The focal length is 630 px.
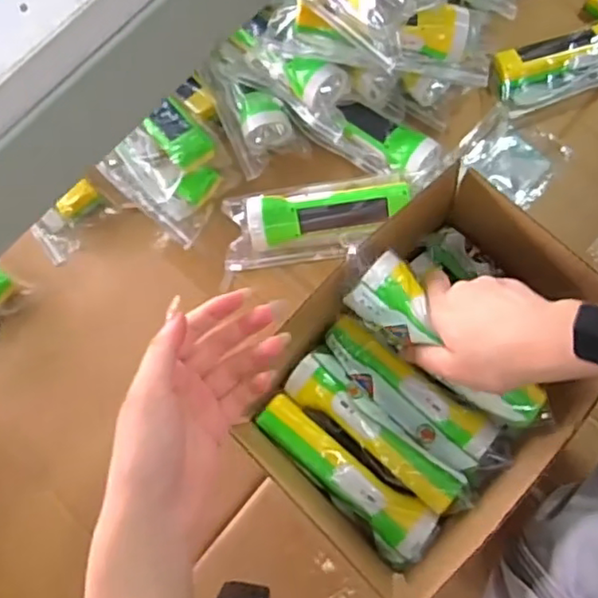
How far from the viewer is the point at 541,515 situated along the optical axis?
1.575 ft

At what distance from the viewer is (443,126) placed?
2.191 ft

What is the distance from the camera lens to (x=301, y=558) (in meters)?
0.635

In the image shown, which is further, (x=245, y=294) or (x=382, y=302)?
(x=382, y=302)

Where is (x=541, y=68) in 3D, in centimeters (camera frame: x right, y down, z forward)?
(26.9, -25.6, 65.8)

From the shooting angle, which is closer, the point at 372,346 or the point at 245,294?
the point at 245,294

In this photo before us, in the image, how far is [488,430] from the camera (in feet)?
1.674

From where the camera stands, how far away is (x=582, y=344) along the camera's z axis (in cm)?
34.3

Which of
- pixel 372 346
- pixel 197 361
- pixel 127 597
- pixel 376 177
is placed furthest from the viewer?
pixel 376 177

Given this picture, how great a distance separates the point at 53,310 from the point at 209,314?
0.357m

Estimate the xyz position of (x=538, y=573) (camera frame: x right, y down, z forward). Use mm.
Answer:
(167, 188, 444)

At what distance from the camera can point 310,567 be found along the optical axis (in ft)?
2.073

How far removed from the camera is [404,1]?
1.798 feet

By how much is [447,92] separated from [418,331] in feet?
1.069

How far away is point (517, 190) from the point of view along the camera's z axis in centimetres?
67.1

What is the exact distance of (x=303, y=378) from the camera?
55.1cm

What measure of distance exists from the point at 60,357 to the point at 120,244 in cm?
13.4

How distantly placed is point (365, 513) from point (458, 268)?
0.232 m

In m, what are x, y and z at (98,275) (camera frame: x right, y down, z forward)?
(-0.214, -0.029, 0.716)

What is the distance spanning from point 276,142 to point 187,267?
17.0 centimetres

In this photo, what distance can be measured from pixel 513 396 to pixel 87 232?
1.581 ft

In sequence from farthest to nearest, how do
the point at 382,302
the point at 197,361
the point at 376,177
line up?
the point at 376,177 → the point at 382,302 → the point at 197,361
